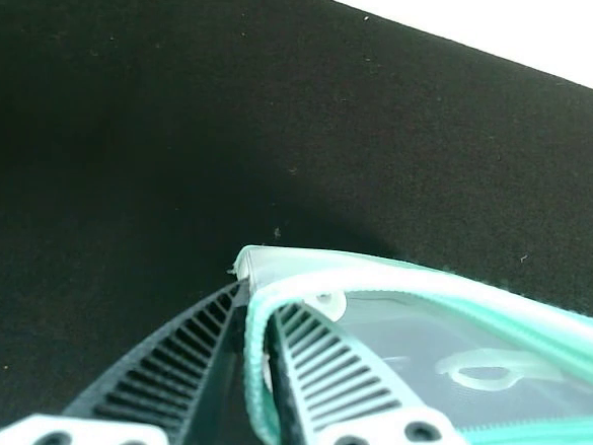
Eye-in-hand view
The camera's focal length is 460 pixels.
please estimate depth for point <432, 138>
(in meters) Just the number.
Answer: 0.265
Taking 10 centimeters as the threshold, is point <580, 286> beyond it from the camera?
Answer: yes
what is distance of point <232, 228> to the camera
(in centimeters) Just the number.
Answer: 24.5
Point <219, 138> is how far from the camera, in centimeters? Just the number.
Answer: 24.5
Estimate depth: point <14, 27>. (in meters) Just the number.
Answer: 0.229
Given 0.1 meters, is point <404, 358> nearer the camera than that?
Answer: no
